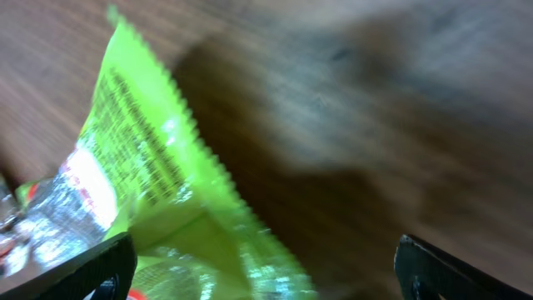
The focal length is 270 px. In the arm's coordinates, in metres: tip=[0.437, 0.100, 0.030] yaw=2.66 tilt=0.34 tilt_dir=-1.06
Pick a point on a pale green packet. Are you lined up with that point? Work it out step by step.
Pale green packet: at (213, 257)
Going straight down, the gripper lands at: (268, 238)
Offset right in the picture ≈ -0.018 m
Offset up in the picture ≈ -0.006 m
Picture right, in the arm's axes = (cos(yaw), sin(yaw)) = (cos(2.66), sin(2.66)) = (-0.886, 0.463)
Picture up, in the arm's axes = (-sin(yaw), cos(yaw)) = (-0.463, -0.886)
Move = offset right × picture right + offset up × picture up = -0.018 × (-0.886, 0.463) + (-0.006) × (-0.463, -0.886) = (0.019, -0.003) m
Target = tip + move = (0.437, 0.100) + (0.019, -0.003) = (0.456, 0.097) m
Length of the move = √(0.019² + (-0.003)²) = 0.019 m
Lined up (within 0.02 m)? 0.019 < 0.02, so yes
